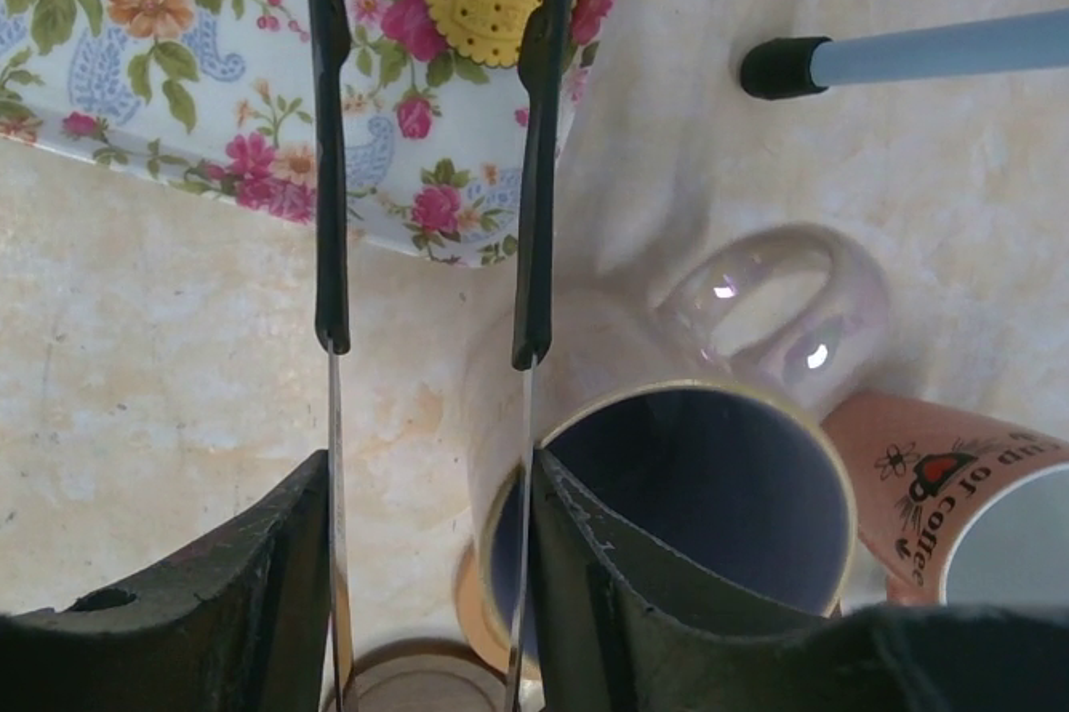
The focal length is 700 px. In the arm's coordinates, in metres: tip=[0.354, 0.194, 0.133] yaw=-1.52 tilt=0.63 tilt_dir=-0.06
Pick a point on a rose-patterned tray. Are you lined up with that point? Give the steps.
Rose-patterned tray: at (138, 72)
Going straight down, the gripper lands at: (413, 346)
Offset right in the image: about -0.087 m
Offset up in the image: about 0.093 m
Image right, in the arm's axes = (cos(yaw), sin(yaw)) = (cos(-1.52), sin(-1.52)) = (0.051, -0.999)
Image up, in the arm's axes = (-sin(yaw), cos(yaw)) = (0.999, 0.051)
Move = offset right * image right + offset up * image up = -0.087 * (0.051, -0.999) + 0.093 * (0.999, 0.051) = (0.088, 0.092) m
Goal = tip + move = (0.354, 0.194) + (0.088, 0.092) = (0.442, 0.286) m
Length of the move = sqrt(0.088^2 + 0.092^2) = 0.127 m
Lined up (within 0.02 m)? 0.127 >= 0.02, so no
